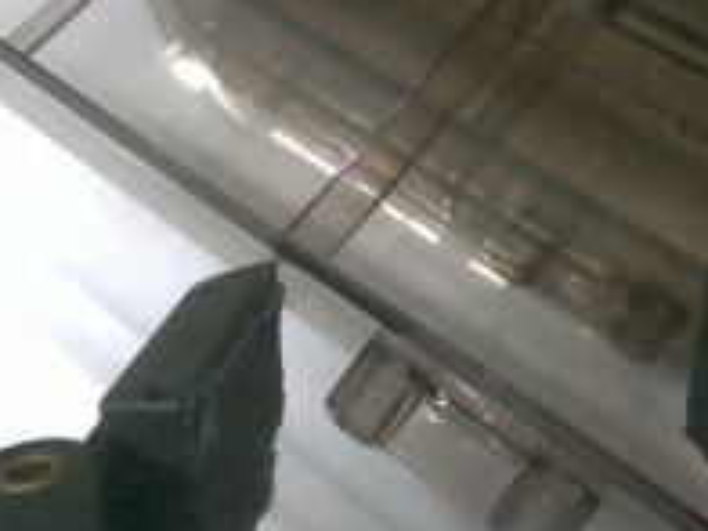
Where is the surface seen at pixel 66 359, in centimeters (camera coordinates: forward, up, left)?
(16.2, -1.9, 5.7)

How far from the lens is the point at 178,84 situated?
187mm

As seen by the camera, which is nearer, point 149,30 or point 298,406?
point 298,406

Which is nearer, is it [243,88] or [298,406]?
[298,406]

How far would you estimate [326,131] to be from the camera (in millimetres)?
178

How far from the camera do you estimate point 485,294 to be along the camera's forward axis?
0.159 meters

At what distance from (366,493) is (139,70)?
0.112m

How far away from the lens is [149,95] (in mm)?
187

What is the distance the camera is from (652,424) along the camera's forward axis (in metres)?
0.139

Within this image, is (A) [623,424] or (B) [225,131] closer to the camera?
(A) [623,424]

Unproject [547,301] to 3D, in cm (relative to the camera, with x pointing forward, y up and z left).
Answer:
(15.6, -0.7, -3.9)

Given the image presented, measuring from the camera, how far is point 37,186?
7.12 inches

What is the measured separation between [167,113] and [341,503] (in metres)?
0.097

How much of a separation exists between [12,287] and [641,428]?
130 mm

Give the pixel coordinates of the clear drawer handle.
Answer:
(464,453)

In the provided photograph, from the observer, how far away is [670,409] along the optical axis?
0.140 metres

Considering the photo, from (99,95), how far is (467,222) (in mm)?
91

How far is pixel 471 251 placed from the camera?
6.42 inches
